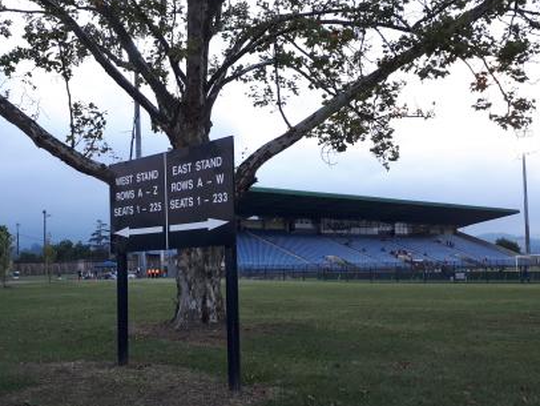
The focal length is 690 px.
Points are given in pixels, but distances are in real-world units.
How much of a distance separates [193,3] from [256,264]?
59.7 metres

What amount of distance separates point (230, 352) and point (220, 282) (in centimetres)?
624

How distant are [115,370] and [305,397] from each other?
9.42 ft

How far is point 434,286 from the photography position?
39.5 m

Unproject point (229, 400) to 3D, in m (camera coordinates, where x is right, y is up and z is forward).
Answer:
(-0.43, -2.07, 7.14)

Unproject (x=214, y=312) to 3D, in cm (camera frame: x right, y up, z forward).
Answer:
(-106, -211, 1314)

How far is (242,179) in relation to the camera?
1301 cm

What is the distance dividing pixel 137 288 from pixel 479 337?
101 ft

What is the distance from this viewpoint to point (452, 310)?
20.1m

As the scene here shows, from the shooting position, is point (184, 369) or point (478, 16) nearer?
point (184, 369)

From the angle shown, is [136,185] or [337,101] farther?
[337,101]

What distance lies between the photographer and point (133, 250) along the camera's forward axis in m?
8.78

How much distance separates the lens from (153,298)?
27.5 meters

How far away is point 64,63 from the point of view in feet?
45.8

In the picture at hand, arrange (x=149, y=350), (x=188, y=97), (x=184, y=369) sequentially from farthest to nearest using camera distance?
(x=188, y=97) > (x=149, y=350) > (x=184, y=369)

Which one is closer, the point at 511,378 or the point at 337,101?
the point at 511,378

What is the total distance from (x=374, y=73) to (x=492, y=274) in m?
37.1

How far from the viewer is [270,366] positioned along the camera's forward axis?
363 inches

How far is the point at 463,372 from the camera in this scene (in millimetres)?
9070

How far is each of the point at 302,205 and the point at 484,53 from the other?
223 ft

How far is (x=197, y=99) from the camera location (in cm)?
1255

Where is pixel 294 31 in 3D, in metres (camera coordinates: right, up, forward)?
(0.44, 3.11, 12.69)

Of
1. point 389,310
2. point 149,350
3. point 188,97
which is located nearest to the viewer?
point 149,350
